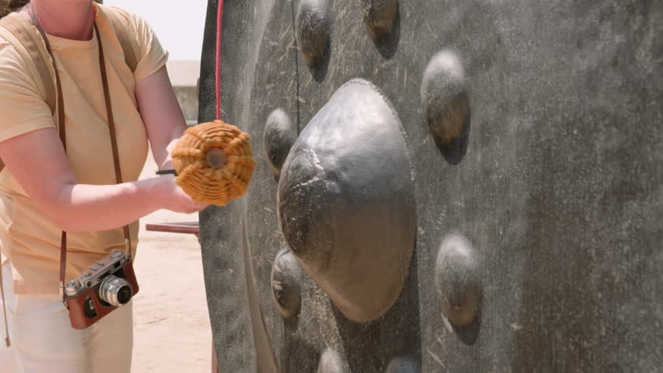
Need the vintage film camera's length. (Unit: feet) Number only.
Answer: 0.5
